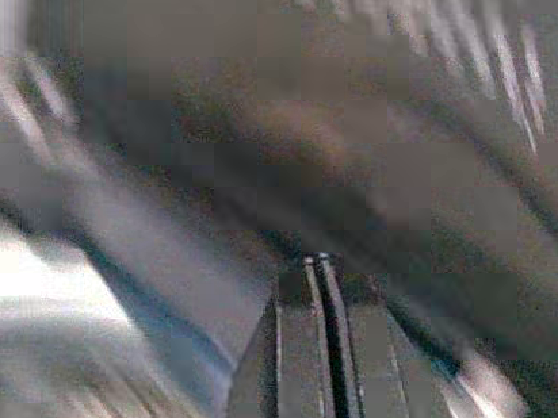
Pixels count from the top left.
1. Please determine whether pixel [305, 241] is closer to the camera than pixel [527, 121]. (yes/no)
no
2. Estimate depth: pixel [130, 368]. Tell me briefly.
Roughly 18.2 inches.
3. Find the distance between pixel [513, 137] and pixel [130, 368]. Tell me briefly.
They're about 14.4 inches apart.
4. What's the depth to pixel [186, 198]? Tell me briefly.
Its depth is about 12.4 inches.
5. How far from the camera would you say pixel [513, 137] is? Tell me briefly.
8.6 inches from the camera.
